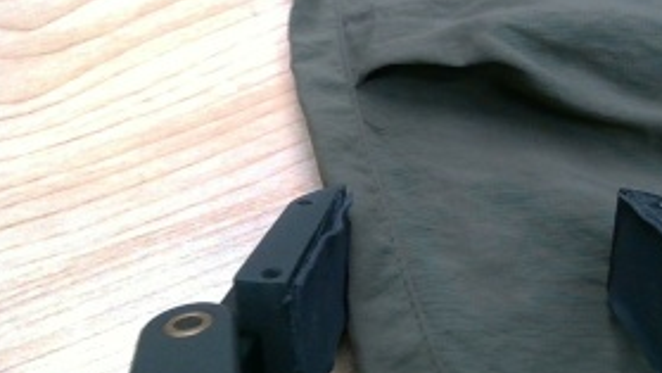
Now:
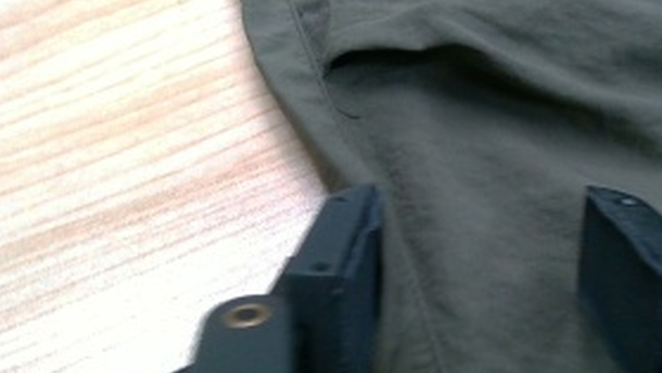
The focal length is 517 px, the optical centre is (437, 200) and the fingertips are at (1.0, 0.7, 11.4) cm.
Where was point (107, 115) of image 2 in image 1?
[185, 125]
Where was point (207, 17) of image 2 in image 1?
[281, 29]
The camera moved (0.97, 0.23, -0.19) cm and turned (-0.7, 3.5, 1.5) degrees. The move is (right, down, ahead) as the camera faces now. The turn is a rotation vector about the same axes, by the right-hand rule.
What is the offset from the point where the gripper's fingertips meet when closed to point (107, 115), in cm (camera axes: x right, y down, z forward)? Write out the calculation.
Match in image 1: (185, 125)
Lens distortion: small
Corrected for the turn = (185, 125) rotated by (0.7, -3.5, -1.5) degrees = (142, 123)
Disparity in x = 142 - 107 = 35 px
Pixels from centre = 142 - 437 = -295 px
Depth = (focal length * move right - pixels from centre * move ahead) / disparity = (517 * 0.97 - (-295) * (-0.19)) / 35 = (501.49 - 56.05) / 35 = 445.44 / 35 = 12.7 cm
Right of the camera = (x - centre x) * depth / focal length = (107 - 437) * 12.7 / 517 = -8.1 cm
Down from the camera = (y - centre y) * depth / focal length = (115 - 200) * 12.7 / 517 = -2.1 cm
Offset = (right, down, depth) - fingertips = (-8.1, -2.1, 12.7) - (1.0, 0.7, 11.4) = (-9.1, -2.8, 1.3) cm
Between the fingers? no
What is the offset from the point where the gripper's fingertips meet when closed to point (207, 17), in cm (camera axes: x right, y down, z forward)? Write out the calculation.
Match in image 1: (281, 29)
Lens distortion: small
Corrected for the turn = (281, 29) rotated by (0.7, -3.5, -1.5) degrees = (240, 23)
Disparity in x = 240 - 207 = 33 px
Pixels from centre = 240 - 437 = -197 px
Depth = (focal length * move right - pixels from centre * move ahead) / disparity = (517 * 0.97 - (-197) * (-0.19)) / 33 = (501.49 - 37.43) / 33 = 464.06 / 33 = 14.1 cm
Right of the camera = (x - centre x) * depth / focal length = (207 - 437) * 14.1 / 517 = -6.3 cm
Down from the camera = (y - centre y) * depth / focal length = (17 - 200) * 14.1 / 517 = -5.0 cm
Offset = (right, down, depth) - fingertips = (-6.3, -5.0, 14.1) - (1.0, 0.7, 11.4) = (-7.3, -5.7, 2.7) cm
Between the fingers? no
